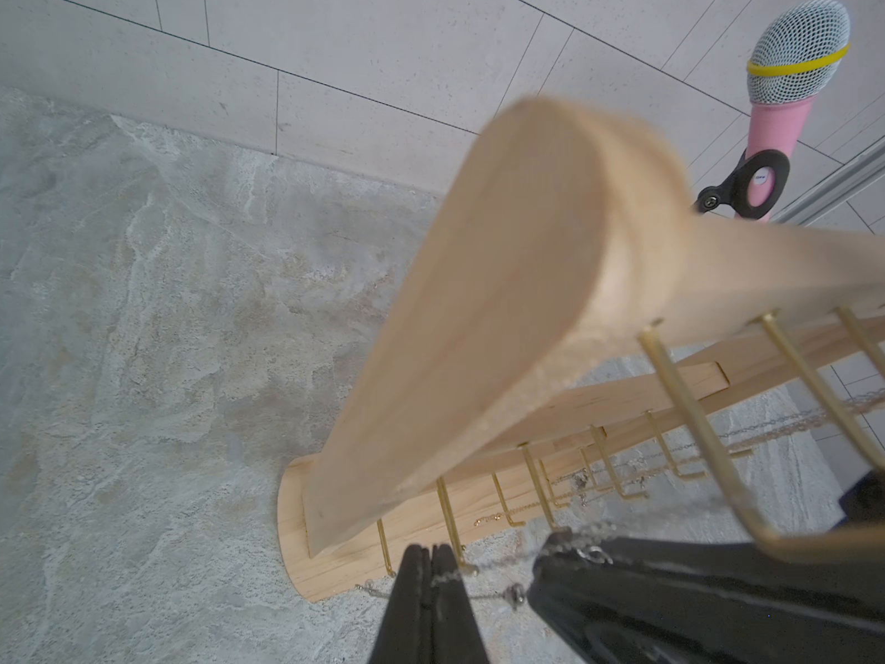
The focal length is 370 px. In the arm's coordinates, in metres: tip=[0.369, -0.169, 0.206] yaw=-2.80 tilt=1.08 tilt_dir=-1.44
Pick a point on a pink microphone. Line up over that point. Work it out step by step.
Pink microphone: at (802, 45)
Where the gripper would land: (328, 585)
Error right in the image ≈ 0.219 m
Error up in the image ≈ 0.270 m
Image right, in the arm's axes = (cos(yaw), sin(yaw)) = (cos(-2.80), sin(-2.80)) = (-0.942, -0.335)
Image up, in the arm's axes = (-sin(yaw), cos(yaw)) = (0.335, -0.942)
Move = error right × image right + error up × image up = 0.219 × (-0.942, -0.335) + 0.270 × (0.335, -0.942) = (-0.116, -0.328) m
Goal = tip + move = (0.369, -0.169) + (-0.116, -0.328) = (0.253, -0.497) m
Length of the move = √((-0.116)² + (-0.328)²) = 0.348 m
Already lined up (within 0.02 m)? 0.348 ≥ 0.02, so no
